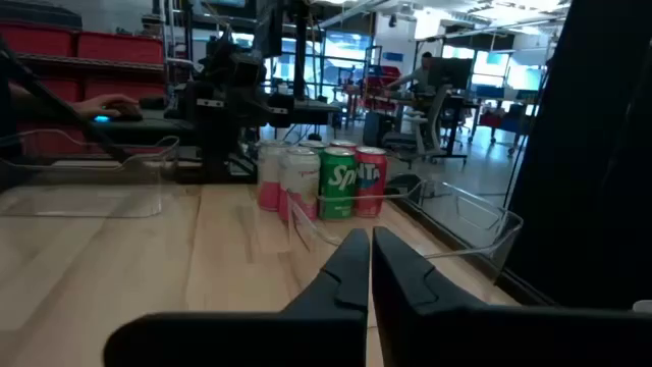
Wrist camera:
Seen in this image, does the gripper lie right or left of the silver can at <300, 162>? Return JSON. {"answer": "right"}
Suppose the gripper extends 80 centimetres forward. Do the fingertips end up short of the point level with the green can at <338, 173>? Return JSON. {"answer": false}
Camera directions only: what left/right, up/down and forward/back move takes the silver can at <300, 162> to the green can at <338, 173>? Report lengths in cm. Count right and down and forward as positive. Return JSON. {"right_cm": 6.2, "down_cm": 1.7, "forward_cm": 2.5}
